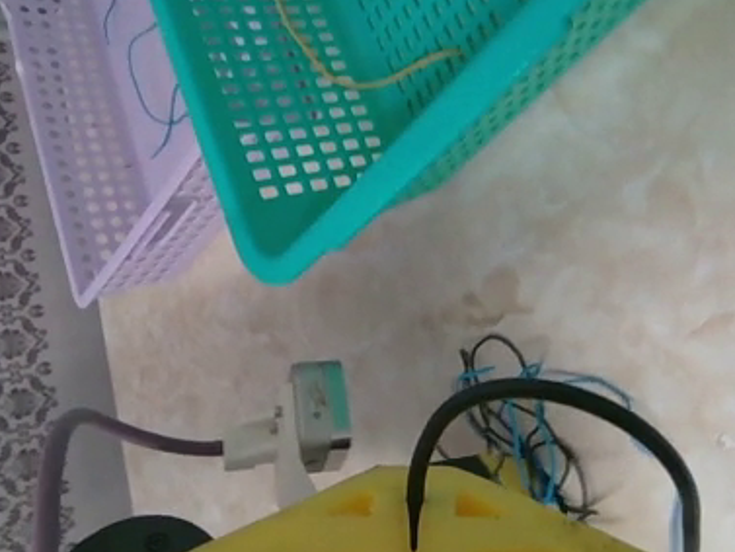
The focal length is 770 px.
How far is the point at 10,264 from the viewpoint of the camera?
0.810m

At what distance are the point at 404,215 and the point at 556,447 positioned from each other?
15.0 cm

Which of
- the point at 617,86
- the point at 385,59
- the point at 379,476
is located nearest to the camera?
the point at 379,476

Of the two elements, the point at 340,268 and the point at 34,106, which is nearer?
the point at 340,268

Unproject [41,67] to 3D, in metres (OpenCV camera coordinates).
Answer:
(-0.282, -0.182, 0.668)

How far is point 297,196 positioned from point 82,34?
43.7cm

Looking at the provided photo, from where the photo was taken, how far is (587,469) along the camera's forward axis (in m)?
0.355

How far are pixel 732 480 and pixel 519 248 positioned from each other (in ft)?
0.450

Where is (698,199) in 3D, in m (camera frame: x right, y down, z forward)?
(0.133, -0.030, 0.299)

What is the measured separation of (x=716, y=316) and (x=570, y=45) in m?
0.123

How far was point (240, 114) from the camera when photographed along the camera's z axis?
1.281 ft

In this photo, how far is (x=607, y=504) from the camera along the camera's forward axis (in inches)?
13.72

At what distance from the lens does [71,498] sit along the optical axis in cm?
79.6

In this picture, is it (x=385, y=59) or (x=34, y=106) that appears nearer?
(x=385, y=59)

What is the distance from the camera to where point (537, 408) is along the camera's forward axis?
1.212 ft

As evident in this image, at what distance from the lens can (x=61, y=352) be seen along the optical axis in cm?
82.2

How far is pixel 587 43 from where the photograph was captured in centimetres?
31.1

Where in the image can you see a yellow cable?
(314,63)
